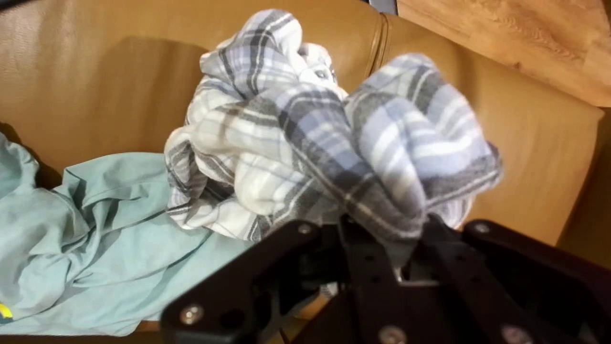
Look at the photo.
Prompt: hey which is further back, the surface at (193, 253) or the surface at (241, 288)
Reply in plain English.
Response: Ranking the surface at (193, 253) and the surface at (241, 288) by depth, the farther comes out as the surface at (193, 253).

Prompt: Report the point-to-point distance between the surface at (148, 124) and the surface at (359, 244). No need to be exact. Reply in plain English.
Response: The direct distance between the surface at (148, 124) and the surface at (359, 244) works out to 33 centimetres.

Prompt: Depth of the surface at (148, 124) from the viewer? No need to be exact. Reply in plain English.
Response: Relative to the camera, the surface at (148, 124) sits at a depth of 37 centimetres.

